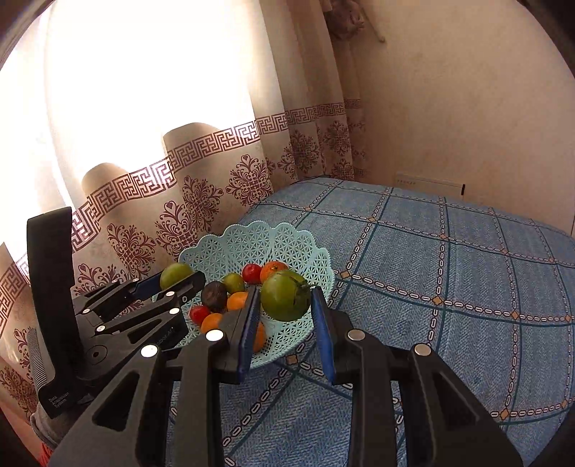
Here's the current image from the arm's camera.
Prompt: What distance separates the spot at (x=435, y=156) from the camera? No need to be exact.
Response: approximately 91 centimeters

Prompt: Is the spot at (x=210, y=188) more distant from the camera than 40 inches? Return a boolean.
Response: false

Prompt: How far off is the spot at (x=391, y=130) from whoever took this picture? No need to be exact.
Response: approximately 98 centimeters

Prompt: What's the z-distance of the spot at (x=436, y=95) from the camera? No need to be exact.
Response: approximately 72 centimeters

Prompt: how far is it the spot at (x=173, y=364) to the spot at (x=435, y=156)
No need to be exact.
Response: approximately 128 centimeters

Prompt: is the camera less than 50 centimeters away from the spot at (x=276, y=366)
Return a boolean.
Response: true

